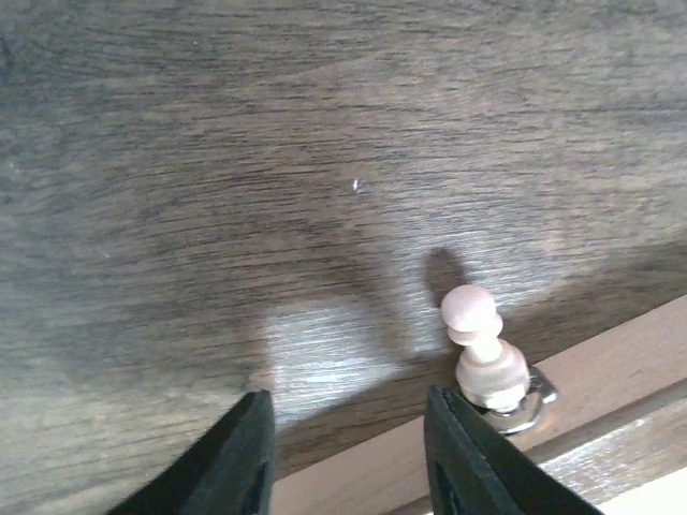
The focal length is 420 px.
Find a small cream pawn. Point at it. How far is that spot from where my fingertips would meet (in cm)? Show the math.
Where the fingertips would meet: pixel (350, 414), depth ≈ 9.5 cm
Small cream pawn: pixel (492, 372), depth ≈ 9.5 cm
Forward = object depth - fingertip depth = 9.5 - 9.5 = 0.0 cm
Right of the fingertips ≈ 3.2 cm
Down from the fingertips ≈ -0.9 cm
Straight-line distance = sqrt(forward^2 + right^2 + down^2) = sqrt(0.0^2 + 3.2^2 + (-0.9)^2) = 3.3 cm
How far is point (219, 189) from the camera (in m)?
0.084
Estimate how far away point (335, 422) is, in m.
0.109
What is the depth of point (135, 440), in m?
0.102
